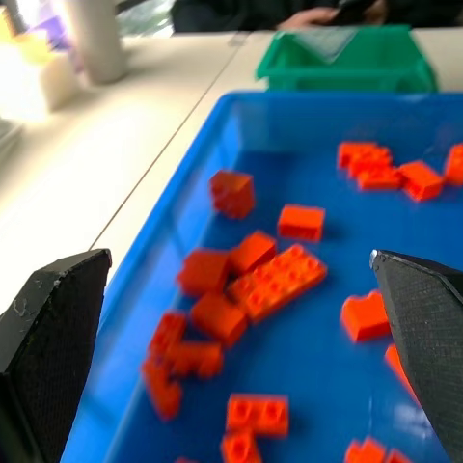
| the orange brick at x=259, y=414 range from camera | 18.3 centimetres |
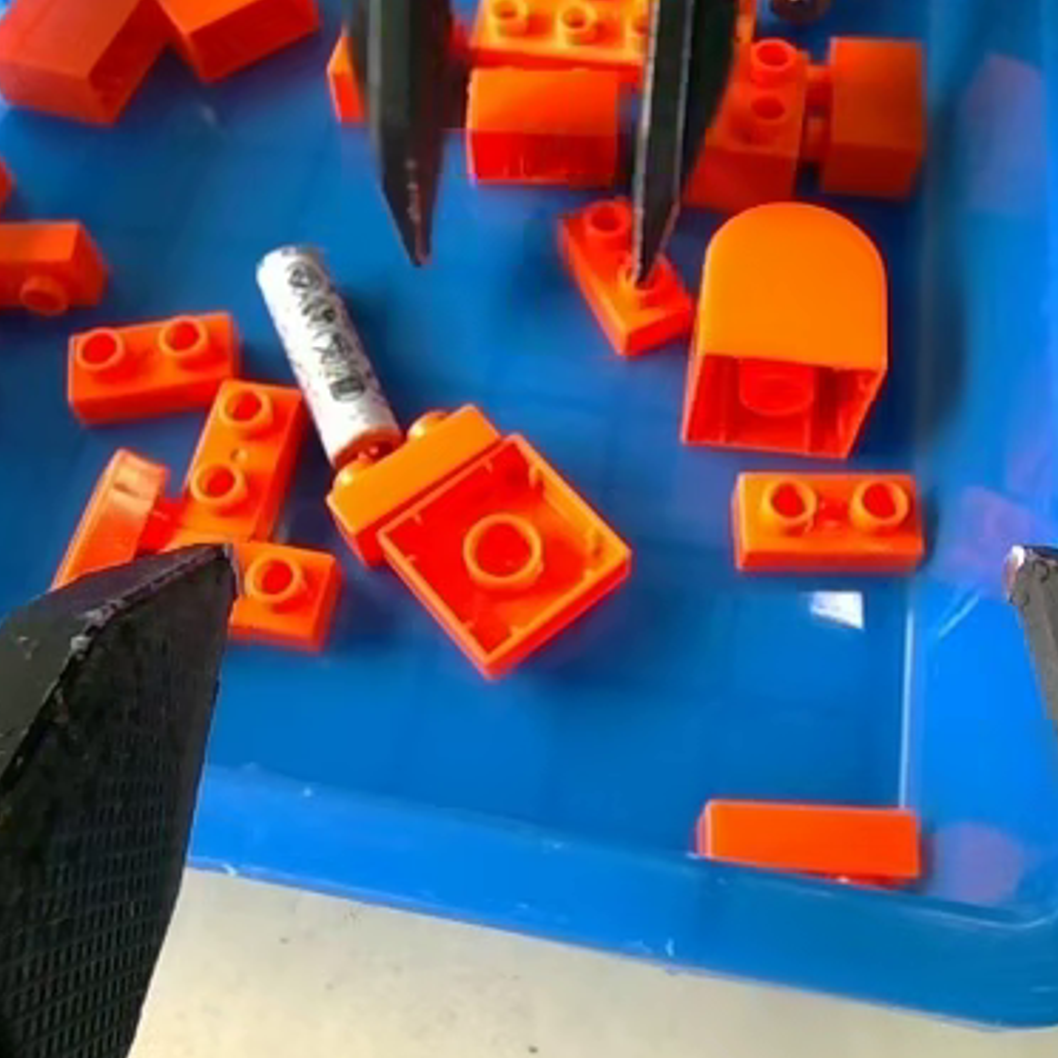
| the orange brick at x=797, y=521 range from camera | 17.9 centimetres |
